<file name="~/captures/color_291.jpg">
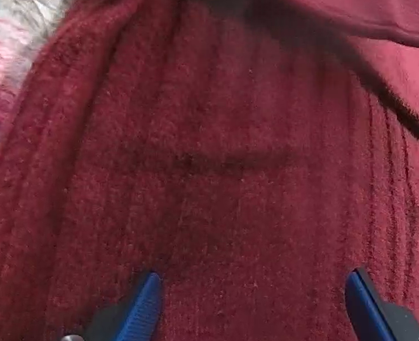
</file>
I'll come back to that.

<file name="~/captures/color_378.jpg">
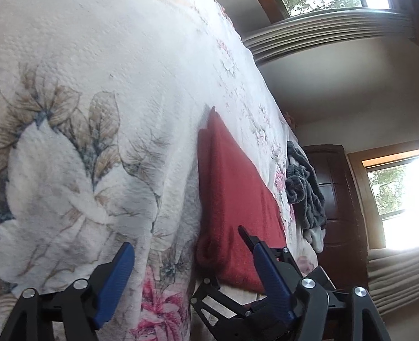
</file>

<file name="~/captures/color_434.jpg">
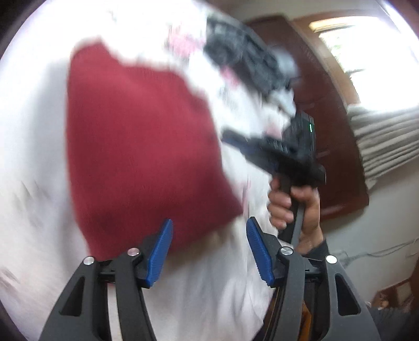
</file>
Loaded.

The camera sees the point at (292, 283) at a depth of 5.1 centimeters.
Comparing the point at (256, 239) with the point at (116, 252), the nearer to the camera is the point at (256, 239).
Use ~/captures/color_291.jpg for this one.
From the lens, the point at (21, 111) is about 9.7 centimeters away.
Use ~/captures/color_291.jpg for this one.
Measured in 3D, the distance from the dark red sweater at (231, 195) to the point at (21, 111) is 8.3 centimeters.
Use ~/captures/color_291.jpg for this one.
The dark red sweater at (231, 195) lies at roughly 13.3 centimeters from the camera.
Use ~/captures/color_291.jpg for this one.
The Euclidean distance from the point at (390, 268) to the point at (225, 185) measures 11.9 centimeters.
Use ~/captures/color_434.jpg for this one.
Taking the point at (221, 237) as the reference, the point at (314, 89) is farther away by 53.6 centimeters.
